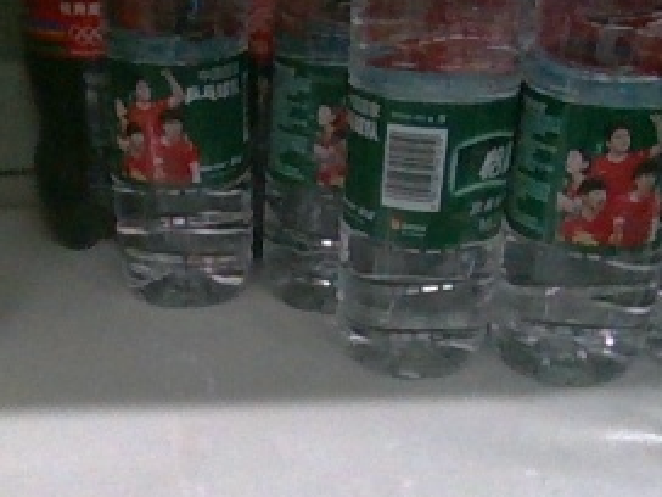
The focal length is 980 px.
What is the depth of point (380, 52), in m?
0.345
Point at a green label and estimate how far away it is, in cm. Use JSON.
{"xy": [427, 162], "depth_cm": 35.4}
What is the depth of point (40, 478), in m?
0.350
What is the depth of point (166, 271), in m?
0.453
